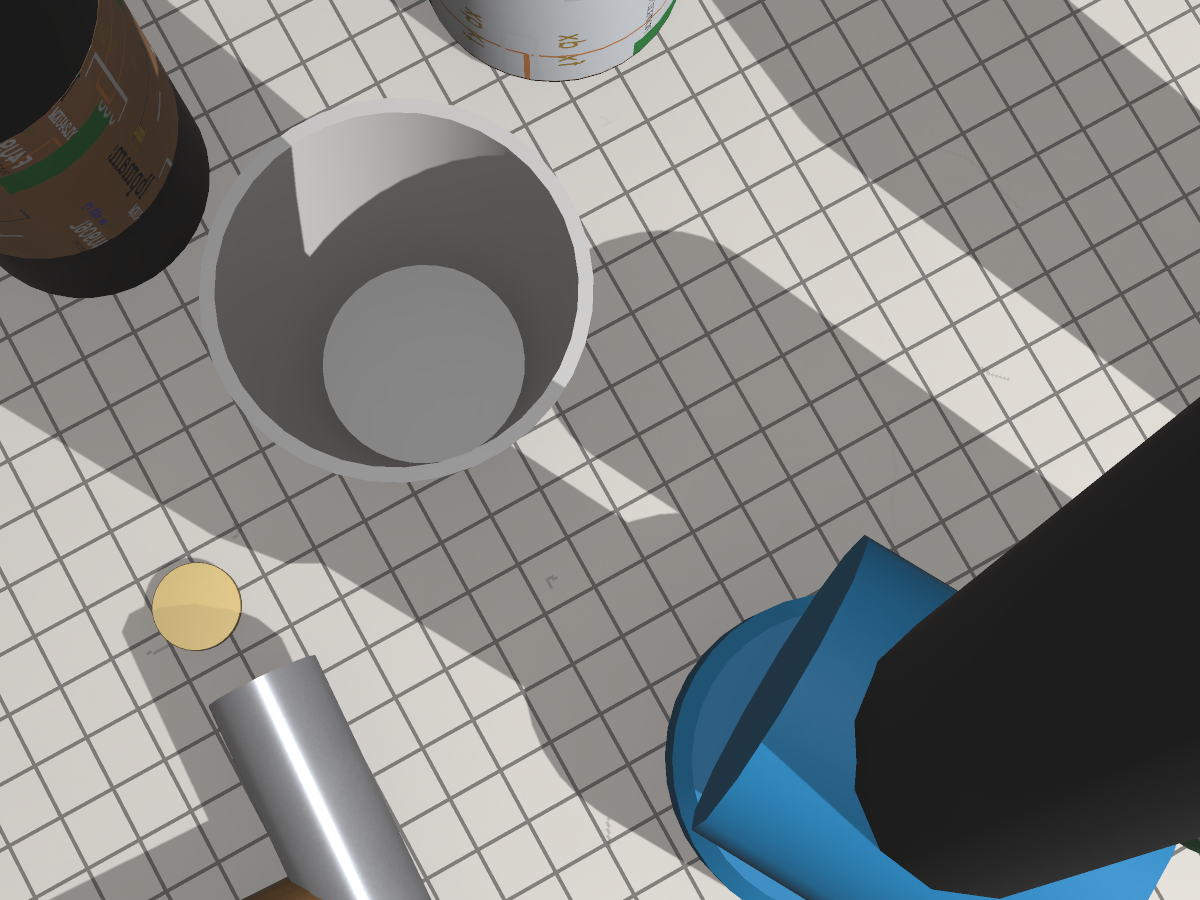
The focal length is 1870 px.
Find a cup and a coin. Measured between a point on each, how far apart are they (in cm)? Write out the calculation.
Cup: at (396, 290), depth ≈ 45.4 cm
Coin: at (196, 606), depth ≈ 44.4 cm
Offset in the image plane ≈ 8.9 cm
Depth offset = 45.4 - 44.4 = 1.0 cm
Total distance = √(offset in the image plane² + depth offset²) = √(8.9² + 1.0²) = 9.0 cm
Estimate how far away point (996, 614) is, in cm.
22.5
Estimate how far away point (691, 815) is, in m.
0.409
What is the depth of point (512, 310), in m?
0.451
